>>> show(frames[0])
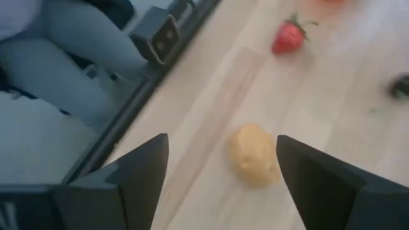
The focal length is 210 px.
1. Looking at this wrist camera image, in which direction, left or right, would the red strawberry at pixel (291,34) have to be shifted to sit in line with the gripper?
Left
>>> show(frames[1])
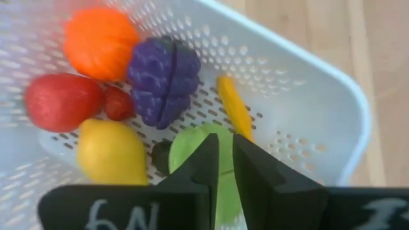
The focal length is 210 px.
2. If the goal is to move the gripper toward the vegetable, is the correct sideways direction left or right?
Left
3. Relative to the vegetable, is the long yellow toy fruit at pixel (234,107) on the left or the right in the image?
Right
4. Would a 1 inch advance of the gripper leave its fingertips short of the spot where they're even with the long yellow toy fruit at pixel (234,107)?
Yes
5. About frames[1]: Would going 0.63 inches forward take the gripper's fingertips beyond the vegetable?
No
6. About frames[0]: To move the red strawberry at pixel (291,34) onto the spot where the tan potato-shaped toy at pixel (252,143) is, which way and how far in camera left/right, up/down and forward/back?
2.1 inches to the left / 4.4 inches down / 1.8 inches back
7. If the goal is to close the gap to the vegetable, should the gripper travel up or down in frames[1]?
Up
